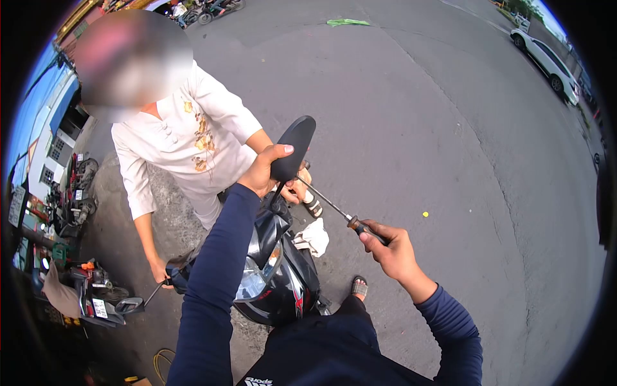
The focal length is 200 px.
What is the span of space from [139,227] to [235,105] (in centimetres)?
51.8

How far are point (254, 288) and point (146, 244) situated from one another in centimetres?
39.4

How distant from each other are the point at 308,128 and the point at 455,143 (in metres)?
1.95

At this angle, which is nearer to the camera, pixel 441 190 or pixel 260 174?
pixel 260 174

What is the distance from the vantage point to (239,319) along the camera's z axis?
3.970 ft

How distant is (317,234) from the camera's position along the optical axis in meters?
0.91

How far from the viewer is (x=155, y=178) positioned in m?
1.70

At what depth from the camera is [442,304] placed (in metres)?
0.26

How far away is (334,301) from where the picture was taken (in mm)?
1273

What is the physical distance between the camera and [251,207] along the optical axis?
1.151 ft

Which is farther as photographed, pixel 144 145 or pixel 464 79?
pixel 464 79

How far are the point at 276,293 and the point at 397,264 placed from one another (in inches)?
17.84

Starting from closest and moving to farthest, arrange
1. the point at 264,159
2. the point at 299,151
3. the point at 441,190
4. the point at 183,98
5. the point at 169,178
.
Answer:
the point at 264,159 < the point at 299,151 < the point at 183,98 < the point at 441,190 < the point at 169,178

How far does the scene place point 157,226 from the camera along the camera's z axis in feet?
5.00

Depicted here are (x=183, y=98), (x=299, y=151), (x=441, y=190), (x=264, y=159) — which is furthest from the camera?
(x=441, y=190)

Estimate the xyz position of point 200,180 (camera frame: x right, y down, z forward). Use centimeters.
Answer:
(-42.1, -7.1, 68.0)

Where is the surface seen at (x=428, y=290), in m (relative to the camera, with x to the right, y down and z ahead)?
(0.210, 0.163, 0.280)

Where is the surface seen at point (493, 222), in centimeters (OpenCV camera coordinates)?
(173.7, 22.2, 126.1)

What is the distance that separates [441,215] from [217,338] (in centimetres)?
168.8

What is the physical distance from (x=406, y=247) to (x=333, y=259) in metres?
1.13

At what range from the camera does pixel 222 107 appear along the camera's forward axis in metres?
0.51

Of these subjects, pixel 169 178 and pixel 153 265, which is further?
pixel 169 178

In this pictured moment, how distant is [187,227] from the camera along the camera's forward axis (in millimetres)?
1484
